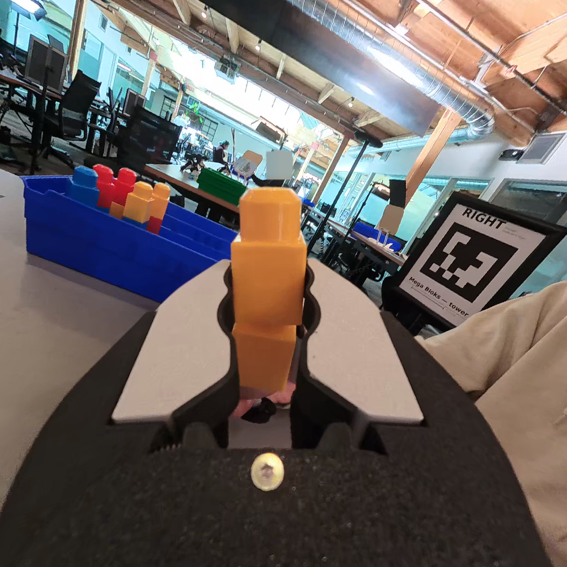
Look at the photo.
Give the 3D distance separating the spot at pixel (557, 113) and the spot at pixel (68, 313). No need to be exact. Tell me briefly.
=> roughly 5.6 m
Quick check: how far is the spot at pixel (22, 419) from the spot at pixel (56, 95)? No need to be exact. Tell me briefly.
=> Just about 3.5 m.
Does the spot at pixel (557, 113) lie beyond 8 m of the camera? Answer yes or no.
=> No.
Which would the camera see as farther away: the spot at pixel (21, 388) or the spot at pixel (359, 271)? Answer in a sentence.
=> I think the spot at pixel (359, 271).
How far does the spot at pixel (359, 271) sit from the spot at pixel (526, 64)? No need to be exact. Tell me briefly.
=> Best guess: 2.7 m.
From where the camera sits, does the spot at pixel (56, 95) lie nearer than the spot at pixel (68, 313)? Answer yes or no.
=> No.
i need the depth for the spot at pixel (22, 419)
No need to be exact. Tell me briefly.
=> Depth: 0.2 m.
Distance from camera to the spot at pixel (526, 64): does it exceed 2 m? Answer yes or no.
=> Yes.
